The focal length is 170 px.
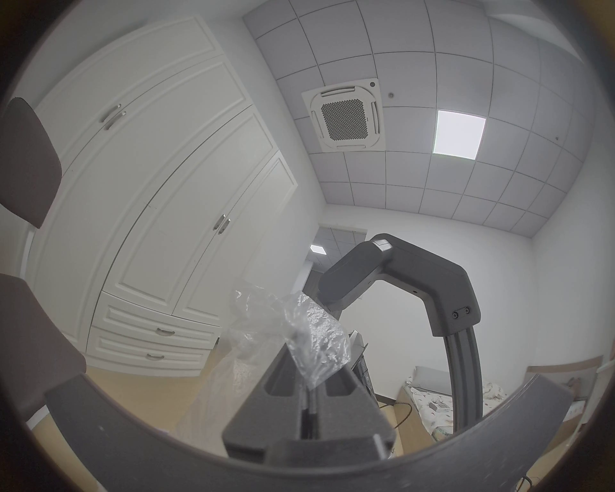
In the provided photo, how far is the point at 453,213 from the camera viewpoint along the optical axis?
209.1 cm

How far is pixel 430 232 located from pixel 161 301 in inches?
125.95

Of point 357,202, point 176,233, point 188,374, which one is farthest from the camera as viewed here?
point 357,202

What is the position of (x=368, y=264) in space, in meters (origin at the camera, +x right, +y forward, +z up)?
(0.067, 0.176, -0.019)

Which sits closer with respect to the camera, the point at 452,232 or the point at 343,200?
the point at 452,232

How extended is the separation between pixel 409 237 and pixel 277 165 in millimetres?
2246

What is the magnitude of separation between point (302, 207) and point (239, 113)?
1848 millimetres

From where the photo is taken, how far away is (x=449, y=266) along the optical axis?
0.174m

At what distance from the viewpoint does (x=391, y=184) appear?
2.283 meters

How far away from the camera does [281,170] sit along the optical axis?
1264mm

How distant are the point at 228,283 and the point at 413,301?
2.249m

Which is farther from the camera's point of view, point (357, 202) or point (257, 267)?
point (357, 202)

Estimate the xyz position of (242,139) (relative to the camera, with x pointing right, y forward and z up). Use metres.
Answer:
(-0.406, 0.891, 0.679)

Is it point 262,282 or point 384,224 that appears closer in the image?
point 262,282

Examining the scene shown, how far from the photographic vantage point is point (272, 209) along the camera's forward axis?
1276 millimetres

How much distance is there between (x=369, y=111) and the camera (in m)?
1.439

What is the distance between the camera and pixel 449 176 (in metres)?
1.652

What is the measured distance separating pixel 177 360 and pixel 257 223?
3.551 feet

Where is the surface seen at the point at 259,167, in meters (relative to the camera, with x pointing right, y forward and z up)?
(-0.332, 1.067, 0.555)

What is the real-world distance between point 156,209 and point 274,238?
62.02 inches

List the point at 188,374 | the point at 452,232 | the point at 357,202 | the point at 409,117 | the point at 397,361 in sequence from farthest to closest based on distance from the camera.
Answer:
1. the point at 357,202
2. the point at 452,232
3. the point at 397,361
4. the point at 409,117
5. the point at 188,374

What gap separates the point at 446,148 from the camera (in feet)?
4.532

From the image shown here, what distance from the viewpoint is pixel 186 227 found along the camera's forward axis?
2.433 ft
